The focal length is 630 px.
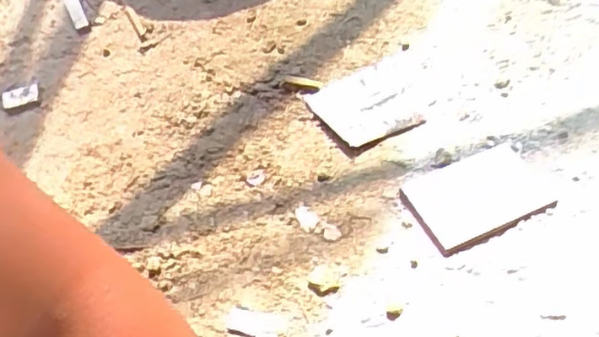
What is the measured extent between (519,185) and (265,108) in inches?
9.99

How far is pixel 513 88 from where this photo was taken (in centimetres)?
62.9

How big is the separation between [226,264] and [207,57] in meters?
0.27

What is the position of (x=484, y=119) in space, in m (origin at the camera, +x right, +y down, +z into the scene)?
(0.174, -0.046, 0.596)

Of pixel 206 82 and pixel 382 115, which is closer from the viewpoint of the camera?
pixel 382 115

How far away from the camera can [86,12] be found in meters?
0.80

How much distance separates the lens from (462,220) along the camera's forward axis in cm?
51.6

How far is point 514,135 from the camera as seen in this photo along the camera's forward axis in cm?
58.3

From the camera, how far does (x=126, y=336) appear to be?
22.0 centimetres

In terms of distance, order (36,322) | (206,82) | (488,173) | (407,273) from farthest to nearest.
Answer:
(206,82) > (488,173) > (407,273) > (36,322)

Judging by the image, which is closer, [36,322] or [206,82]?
[36,322]

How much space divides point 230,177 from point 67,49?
0.31 metres

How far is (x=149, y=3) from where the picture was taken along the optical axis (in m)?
0.80

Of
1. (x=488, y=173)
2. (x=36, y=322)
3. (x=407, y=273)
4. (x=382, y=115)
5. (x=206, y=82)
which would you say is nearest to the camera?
(x=36, y=322)

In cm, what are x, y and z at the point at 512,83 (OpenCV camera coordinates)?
(21.2, -8.4, 63.1)

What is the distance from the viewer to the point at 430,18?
0.71 meters

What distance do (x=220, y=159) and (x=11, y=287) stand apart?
1.348ft

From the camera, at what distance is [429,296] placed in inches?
18.81

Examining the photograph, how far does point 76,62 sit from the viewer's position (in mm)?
729

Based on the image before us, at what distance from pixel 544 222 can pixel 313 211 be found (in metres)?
0.19

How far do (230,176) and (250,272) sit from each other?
108 millimetres

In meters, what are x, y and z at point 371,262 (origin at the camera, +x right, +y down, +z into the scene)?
(0.057, 0.075, 0.505)

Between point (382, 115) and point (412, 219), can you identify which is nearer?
point (412, 219)
